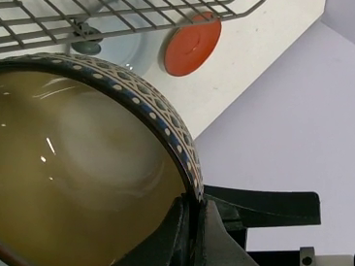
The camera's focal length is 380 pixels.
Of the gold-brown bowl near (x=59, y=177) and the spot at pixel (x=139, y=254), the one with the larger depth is the gold-brown bowl near (x=59, y=177).
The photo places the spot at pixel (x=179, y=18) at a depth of 585 millimetres.
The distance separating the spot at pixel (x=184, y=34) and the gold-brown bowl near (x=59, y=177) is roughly 450 millimetres.
